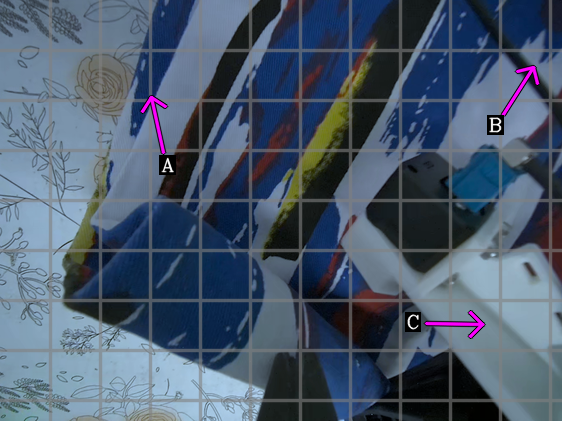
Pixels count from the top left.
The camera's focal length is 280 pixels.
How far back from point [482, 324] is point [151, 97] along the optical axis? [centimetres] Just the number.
3.2
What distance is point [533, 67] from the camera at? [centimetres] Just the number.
13.5
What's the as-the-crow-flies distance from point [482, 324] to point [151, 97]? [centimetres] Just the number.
15.4
